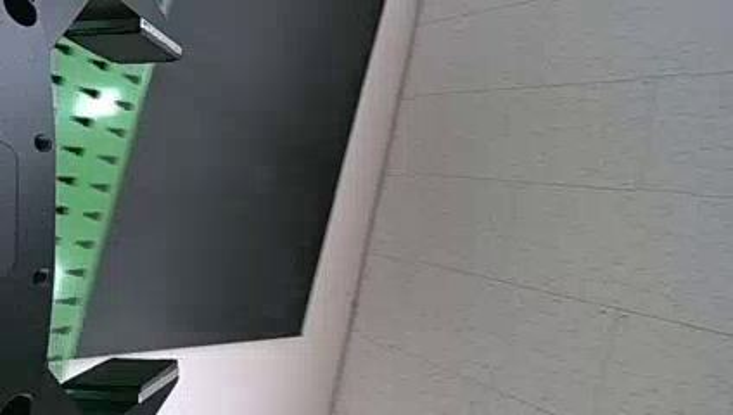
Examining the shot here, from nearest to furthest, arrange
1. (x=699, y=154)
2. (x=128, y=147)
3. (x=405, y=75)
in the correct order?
(x=128, y=147) → (x=699, y=154) → (x=405, y=75)

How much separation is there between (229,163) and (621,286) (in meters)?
0.989

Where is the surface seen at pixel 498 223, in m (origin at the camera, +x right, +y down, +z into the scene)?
(0.386, 0.038, 1.107)

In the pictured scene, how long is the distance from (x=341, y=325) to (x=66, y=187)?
0.946 metres

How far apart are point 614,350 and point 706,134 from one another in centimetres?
54.7

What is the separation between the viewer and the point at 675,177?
87.4cm

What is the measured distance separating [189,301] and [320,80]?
674mm

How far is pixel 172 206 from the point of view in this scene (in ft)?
2.620

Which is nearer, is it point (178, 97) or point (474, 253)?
point (178, 97)

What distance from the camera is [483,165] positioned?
1171 mm

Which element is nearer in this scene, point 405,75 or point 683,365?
point 683,365

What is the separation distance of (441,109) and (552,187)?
46.9 cm

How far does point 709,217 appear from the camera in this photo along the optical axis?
824 millimetres

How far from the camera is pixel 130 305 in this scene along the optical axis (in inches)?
30.10

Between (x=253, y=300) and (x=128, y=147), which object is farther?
(x=253, y=300)

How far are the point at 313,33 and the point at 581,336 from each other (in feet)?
3.457

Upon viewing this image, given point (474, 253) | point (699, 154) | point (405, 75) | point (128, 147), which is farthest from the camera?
point (405, 75)

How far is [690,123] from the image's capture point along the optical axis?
2.872 ft

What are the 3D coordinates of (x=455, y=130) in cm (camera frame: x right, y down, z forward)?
(29.2, -27.1, 125.4)

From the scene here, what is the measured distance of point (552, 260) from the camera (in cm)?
100.0

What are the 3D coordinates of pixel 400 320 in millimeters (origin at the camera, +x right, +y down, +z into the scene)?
(106, 366, 1247)

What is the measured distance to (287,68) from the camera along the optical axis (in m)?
0.971

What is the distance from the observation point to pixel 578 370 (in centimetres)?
91.8
